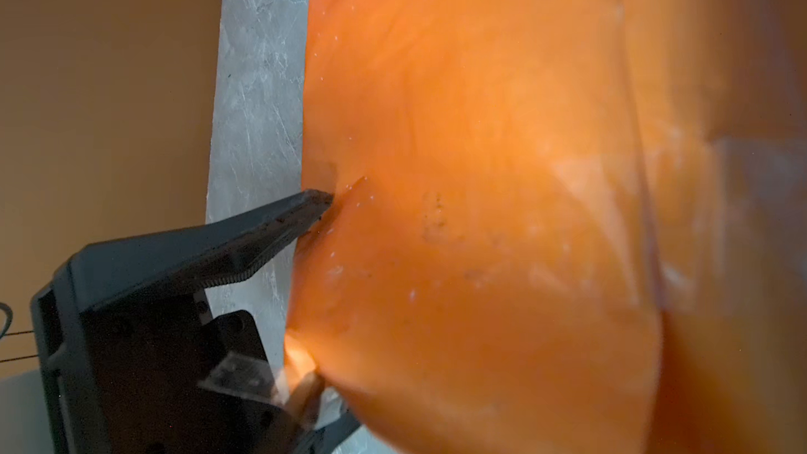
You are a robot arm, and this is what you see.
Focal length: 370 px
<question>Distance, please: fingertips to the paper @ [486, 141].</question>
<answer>6.5 centimetres.</answer>
